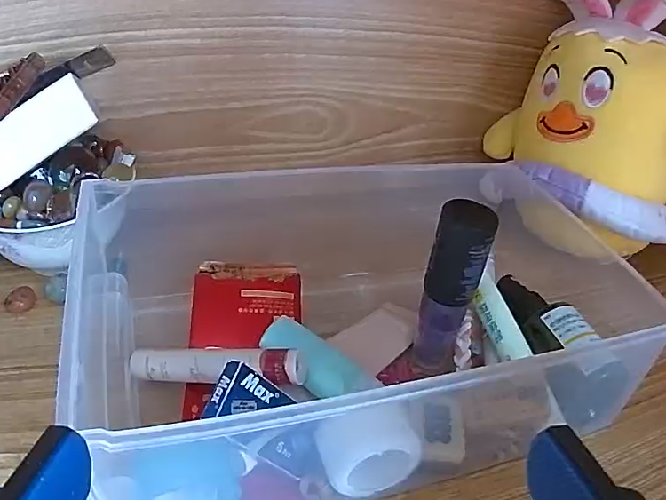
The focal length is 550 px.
> Order the red packet near <233, 299> and the black cap near <465, 235> by distance to the camera: which is closest?
black cap
> length the black cap near <465, 235> please
Answer in centimetres. No need to be exact.
5
> Does the black cap near <465, 235> stretch wider than 1.1 centimeters?
yes
> How far is the white roll near <371, 448> from where the picture was taken in centimetres? No need to be exact.
18
